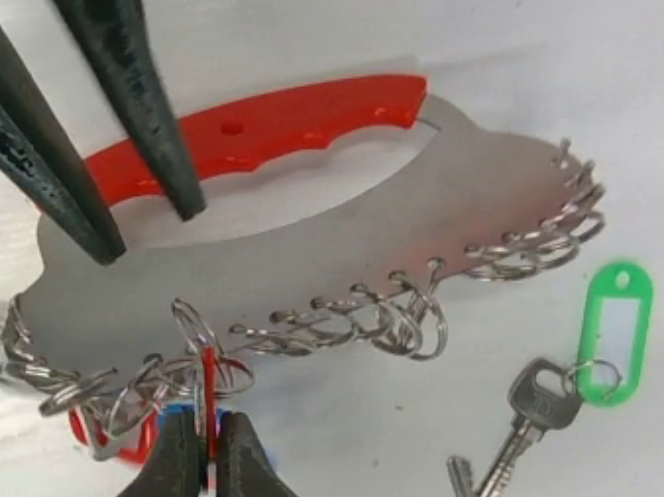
Which sits closer to the frame's left border: the green-tagged key seen at (621, 289) or the red handle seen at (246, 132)?
the red handle
After swapping the green-tagged key seen at (621, 289) with the red handle, is the red handle on the left or right side of the green-tagged key seen at (621, 289), as seen by the camera?
right
